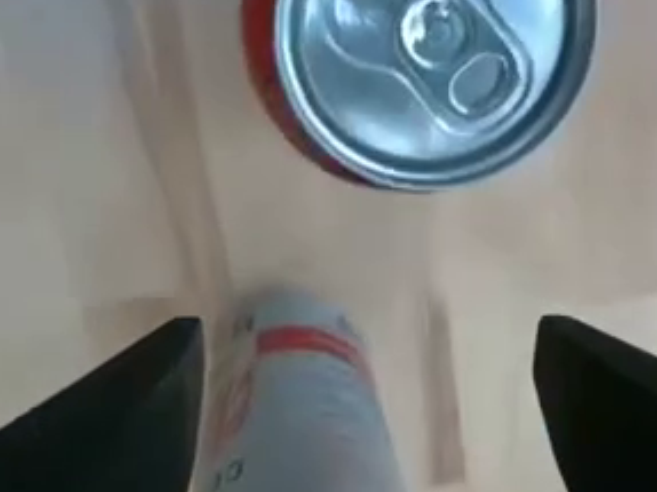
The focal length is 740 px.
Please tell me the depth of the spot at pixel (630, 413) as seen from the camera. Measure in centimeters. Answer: 8.3 centimeters
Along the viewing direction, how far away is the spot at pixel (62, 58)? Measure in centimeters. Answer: 23.5 centimeters
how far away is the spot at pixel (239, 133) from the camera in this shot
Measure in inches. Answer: 9.8 inches
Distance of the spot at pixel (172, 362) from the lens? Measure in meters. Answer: 0.088 meters
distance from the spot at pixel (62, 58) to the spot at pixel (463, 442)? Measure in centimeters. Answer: 20.3 centimeters
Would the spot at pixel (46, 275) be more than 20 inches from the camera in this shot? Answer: no
